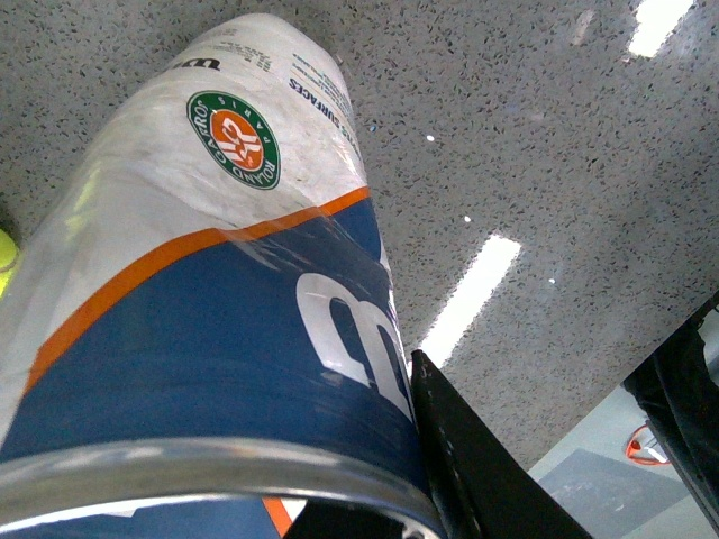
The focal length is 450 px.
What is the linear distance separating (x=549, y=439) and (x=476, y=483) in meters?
0.340

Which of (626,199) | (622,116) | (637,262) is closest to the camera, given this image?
(622,116)

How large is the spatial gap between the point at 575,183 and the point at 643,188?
1.49 inches

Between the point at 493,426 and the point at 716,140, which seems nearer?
the point at 716,140

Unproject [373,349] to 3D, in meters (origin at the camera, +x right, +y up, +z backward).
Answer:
(0.003, -0.013, -0.081)

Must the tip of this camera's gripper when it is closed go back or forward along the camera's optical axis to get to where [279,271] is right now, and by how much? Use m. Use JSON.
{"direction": "back", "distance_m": 0.023}

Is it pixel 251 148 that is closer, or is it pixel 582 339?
pixel 251 148

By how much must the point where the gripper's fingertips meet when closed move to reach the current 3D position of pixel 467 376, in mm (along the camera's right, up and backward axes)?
(69, -50, -217)

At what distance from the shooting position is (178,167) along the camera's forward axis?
0.089 m

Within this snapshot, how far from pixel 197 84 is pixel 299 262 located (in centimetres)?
6.3

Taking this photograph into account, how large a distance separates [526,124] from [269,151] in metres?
0.160

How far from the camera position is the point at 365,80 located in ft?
0.704

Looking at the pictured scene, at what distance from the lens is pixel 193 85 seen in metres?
0.114

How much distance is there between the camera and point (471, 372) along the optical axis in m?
0.317

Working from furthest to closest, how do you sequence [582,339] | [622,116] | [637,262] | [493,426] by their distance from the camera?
1. [493,426]
2. [582,339]
3. [637,262]
4. [622,116]

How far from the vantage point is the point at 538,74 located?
21.2 cm

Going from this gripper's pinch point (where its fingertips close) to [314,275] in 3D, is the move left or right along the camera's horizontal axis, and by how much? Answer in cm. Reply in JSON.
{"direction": "left", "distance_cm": 1.7}

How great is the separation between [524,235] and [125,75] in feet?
0.737

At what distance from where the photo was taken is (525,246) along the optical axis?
26.2 centimetres

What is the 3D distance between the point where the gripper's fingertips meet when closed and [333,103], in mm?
104

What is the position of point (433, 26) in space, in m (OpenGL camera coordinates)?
(0.034, 0.113, -0.201)

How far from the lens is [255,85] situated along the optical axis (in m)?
0.128

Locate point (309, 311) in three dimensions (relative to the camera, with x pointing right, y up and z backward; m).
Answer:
(-0.008, -0.006, -0.075)

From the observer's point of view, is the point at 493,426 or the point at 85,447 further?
the point at 493,426

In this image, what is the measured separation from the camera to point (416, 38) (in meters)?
0.204

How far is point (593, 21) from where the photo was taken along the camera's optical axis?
200mm
